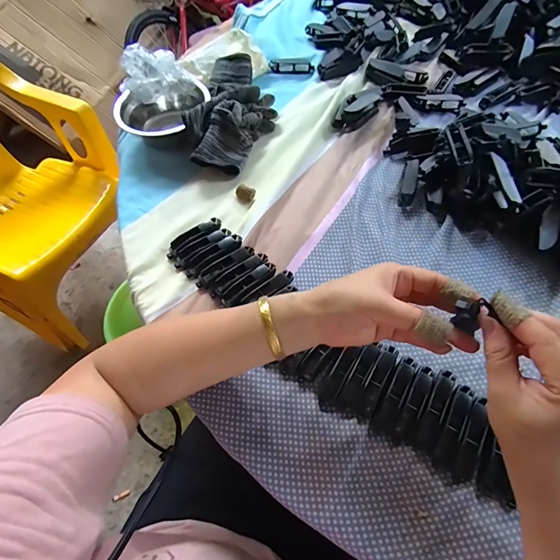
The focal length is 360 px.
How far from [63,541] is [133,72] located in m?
0.576

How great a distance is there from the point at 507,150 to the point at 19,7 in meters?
2.264

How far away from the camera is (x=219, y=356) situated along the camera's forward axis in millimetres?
307

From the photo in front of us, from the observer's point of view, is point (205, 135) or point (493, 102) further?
point (493, 102)

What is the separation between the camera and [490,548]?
28.0cm

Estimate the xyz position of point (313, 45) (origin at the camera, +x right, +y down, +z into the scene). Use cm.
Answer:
(6.4, -44.0, 66.9)

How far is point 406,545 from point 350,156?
0.445 meters

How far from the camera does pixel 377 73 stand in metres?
0.609

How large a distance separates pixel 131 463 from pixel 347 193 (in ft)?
3.341

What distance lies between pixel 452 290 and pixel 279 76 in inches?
20.32

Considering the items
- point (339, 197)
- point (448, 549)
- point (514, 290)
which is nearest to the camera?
point (448, 549)

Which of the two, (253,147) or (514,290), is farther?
(253,147)

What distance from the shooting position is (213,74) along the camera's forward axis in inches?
22.79

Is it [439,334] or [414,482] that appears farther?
[414,482]

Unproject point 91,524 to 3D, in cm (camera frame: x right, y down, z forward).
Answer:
(-11.9, 15.5, 22.6)

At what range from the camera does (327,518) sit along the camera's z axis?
0.967 feet

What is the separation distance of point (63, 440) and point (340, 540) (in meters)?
0.225

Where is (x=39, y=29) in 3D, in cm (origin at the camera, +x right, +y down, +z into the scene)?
(-116.8, -121.8, 173.1)

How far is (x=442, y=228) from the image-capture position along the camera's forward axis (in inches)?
17.35

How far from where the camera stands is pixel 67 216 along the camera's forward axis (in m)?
1.199

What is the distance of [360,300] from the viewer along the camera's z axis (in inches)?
10.37

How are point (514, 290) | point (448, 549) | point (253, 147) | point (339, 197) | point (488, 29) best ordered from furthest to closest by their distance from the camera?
point (488, 29) → point (253, 147) → point (339, 197) → point (514, 290) → point (448, 549)

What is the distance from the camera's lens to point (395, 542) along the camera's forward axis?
0.285 meters
